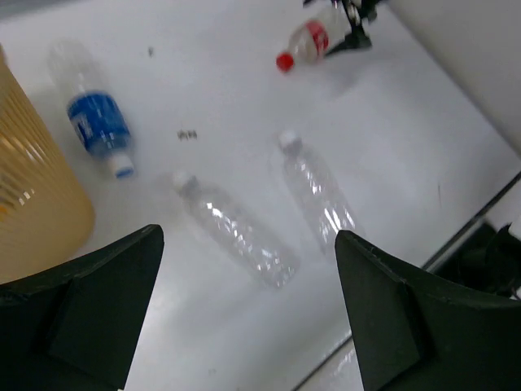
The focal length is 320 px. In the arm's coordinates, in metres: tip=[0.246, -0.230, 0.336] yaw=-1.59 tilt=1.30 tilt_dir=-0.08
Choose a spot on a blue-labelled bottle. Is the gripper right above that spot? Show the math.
Blue-labelled bottle: at (96, 118)
Going straight down, the gripper lands at: (204, 301)
Error right in the image ≈ -0.162 m
Error up in the image ≈ 0.218 m
Image right, in the arm's axes = (cos(yaw), sin(yaw)) = (cos(-1.59), sin(-1.59)) = (-0.019, -1.000)
Image up, in the arm's axes = (-sin(yaw), cos(yaw)) = (1.000, -0.019)
Move = error right × image right + error up × image up = -0.162 × (-0.019, -1.000) + 0.218 × (1.000, -0.019) = (0.221, 0.158) m
New position = tip + move = (0.246, -0.230) + (0.221, 0.158) = (0.467, -0.072) m
Length of the move = √(0.221² + 0.158²) = 0.272 m
Lined up (within 0.02 m)? 0.272 ≥ 0.02, so no
